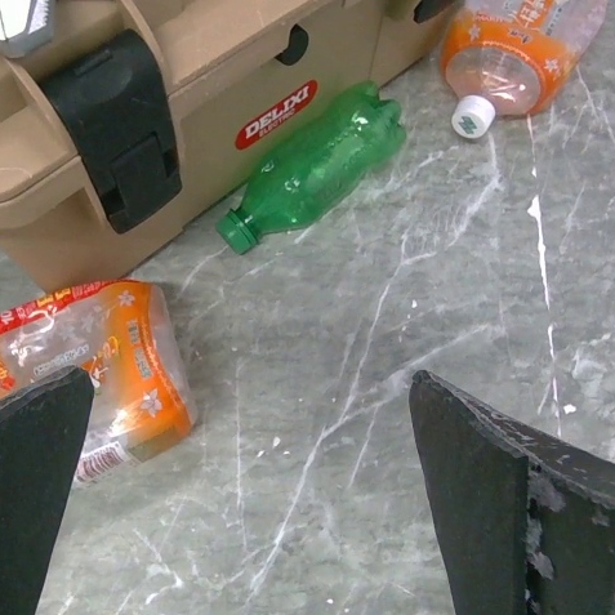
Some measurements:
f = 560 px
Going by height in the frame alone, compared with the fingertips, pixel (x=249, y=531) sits lower.
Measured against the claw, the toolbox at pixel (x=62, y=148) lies left.
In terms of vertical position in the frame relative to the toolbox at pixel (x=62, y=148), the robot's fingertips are further down.
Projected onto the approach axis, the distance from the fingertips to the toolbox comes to 13 centimetres.
